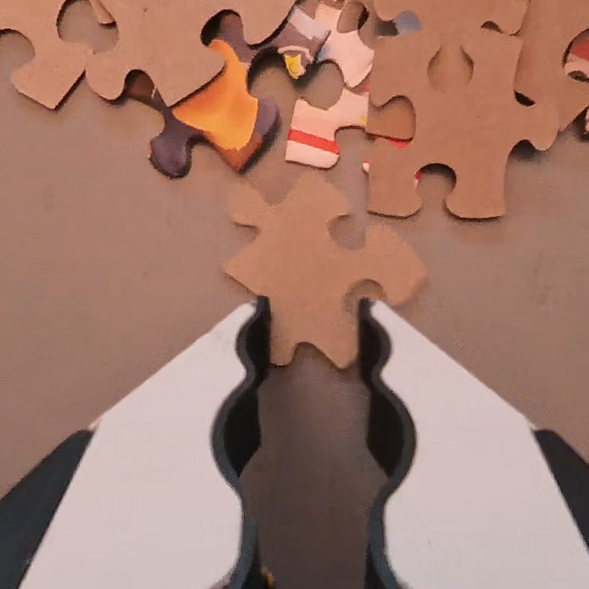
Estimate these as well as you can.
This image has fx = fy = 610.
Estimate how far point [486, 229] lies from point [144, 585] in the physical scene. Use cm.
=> I get 11.9 cm.
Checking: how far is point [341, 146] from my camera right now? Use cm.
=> The camera is 15.7 cm from point [341, 146].
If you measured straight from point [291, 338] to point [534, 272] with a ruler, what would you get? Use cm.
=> 6.3 cm or so.
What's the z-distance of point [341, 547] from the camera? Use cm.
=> 15.4 cm or so.
